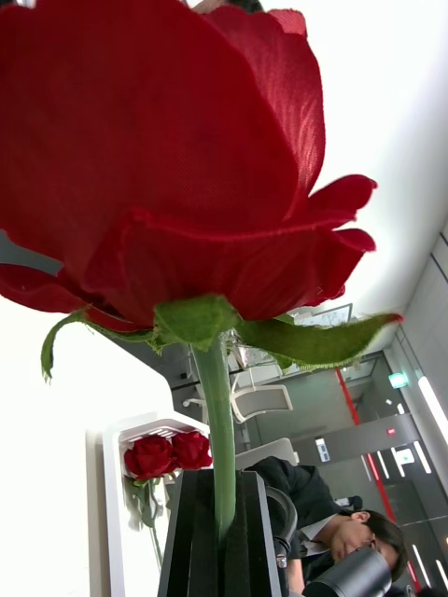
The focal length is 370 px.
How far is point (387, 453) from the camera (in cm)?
458.8
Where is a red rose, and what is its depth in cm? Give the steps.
Position in the image: (149, 457)
Opposite edges: (125, 463), (172, 451)
Apparent span = sqrt((172 - 125)**2 + (463 - 451)**2) = 49 px
Actual span ~ 8.0 cm
Distance from the camera = focal length * actual span / apparent span = 370 * 8.0 / 49 = 60.4 cm
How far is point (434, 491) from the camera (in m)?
4.305
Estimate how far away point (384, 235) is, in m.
3.149
